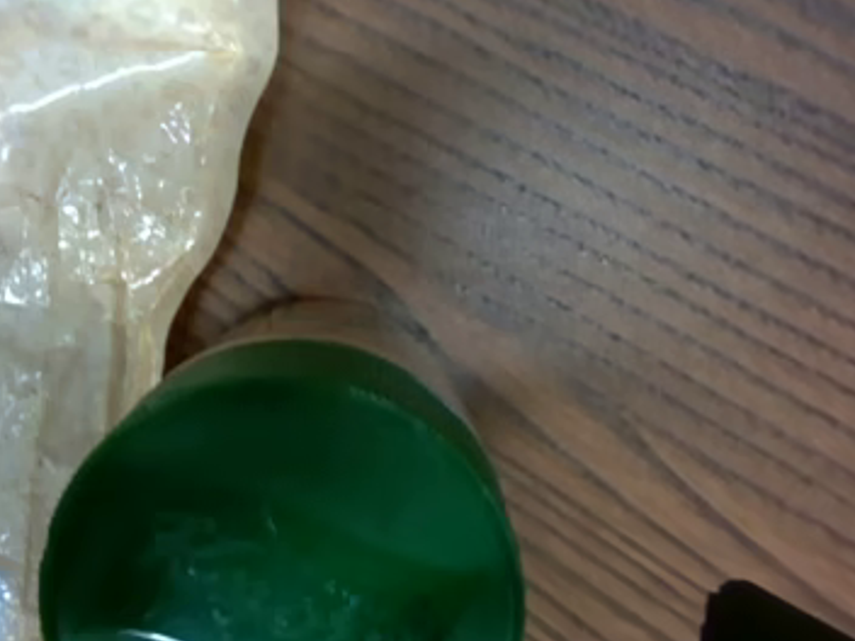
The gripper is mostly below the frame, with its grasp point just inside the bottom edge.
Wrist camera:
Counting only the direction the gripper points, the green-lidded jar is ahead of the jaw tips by 0.008 metres.
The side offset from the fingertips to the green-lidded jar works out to 0.008 metres to the left.
